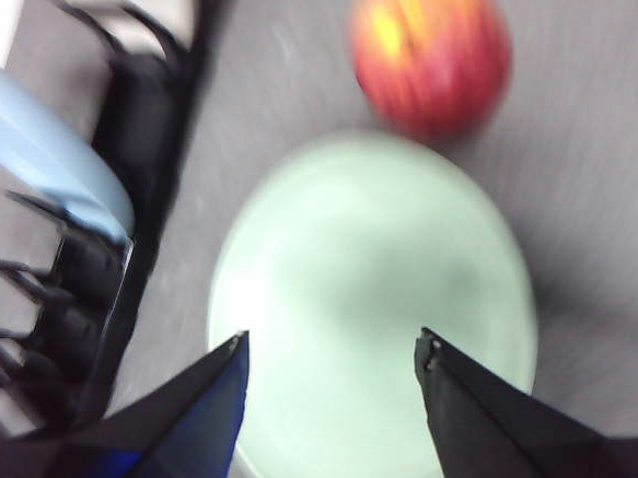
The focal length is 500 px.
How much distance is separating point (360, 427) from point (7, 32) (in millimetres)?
678

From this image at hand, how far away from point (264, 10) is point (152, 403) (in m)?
0.341

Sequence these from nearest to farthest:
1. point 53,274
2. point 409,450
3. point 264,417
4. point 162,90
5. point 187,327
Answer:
point 409,450 → point 264,417 → point 187,327 → point 162,90 → point 53,274

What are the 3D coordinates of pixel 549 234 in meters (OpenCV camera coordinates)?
(0.110, -0.002, 0.234)

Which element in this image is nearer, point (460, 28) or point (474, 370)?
point (474, 370)

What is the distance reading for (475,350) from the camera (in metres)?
0.242

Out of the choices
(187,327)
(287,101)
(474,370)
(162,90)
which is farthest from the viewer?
(162,90)

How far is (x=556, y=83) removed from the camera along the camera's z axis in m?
0.240

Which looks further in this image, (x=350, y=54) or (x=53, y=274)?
(x=53, y=274)

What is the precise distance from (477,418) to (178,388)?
0.190ft

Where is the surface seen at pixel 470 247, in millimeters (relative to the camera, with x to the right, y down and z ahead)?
(78, 5, 255)

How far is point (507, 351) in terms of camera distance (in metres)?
0.233

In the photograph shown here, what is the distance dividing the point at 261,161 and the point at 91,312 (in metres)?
0.198

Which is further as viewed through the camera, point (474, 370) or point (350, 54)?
point (350, 54)

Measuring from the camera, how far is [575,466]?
0.210 ft

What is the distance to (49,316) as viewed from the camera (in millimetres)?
453

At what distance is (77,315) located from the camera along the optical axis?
17.04 inches

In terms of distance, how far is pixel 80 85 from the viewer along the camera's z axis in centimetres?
52.0

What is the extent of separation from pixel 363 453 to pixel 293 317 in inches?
3.53

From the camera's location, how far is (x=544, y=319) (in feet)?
0.756

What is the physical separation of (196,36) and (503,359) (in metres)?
0.321

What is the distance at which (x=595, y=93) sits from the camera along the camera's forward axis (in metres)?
0.229

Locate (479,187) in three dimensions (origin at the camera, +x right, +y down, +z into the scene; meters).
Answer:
(0.084, -0.027, 0.257)
